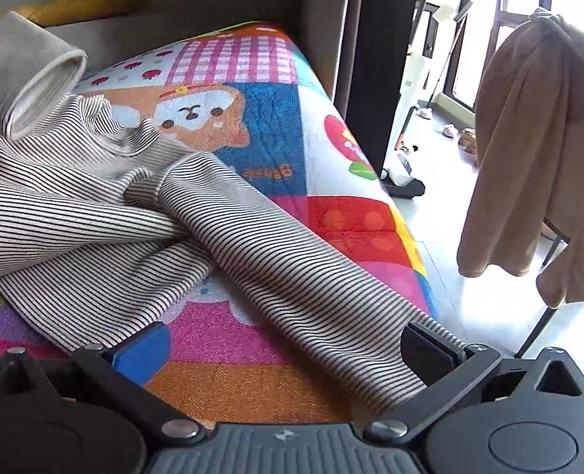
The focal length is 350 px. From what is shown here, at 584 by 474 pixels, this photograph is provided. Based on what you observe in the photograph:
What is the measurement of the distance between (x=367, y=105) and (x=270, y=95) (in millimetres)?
762

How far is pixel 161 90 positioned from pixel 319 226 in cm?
30.4

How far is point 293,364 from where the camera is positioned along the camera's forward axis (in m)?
0.246

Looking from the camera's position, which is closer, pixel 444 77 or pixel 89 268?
pixel 89 268

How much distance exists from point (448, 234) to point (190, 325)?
1.443m

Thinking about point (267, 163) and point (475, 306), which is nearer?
point (267, 163)

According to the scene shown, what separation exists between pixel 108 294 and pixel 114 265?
0.027 metres

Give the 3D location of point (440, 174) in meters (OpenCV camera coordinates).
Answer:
(0.882, -0.372, 1.968)

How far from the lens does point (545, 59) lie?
2.064ft

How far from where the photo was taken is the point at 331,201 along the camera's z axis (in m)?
0.389

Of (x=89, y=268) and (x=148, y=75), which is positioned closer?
(x=89, y=268)

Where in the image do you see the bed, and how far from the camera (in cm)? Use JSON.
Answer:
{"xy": [280, 77], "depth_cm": 50.1}

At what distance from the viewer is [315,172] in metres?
0.405

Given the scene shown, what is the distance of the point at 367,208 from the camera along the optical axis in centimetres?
39.5

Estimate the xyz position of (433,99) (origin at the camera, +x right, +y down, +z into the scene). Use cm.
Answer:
(147.3, -142.7, 328.1)

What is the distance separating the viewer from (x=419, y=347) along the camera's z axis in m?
0.118

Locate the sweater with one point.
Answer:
[57,204]

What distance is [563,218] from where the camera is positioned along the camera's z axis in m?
0.735

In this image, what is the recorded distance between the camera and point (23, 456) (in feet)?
0.119
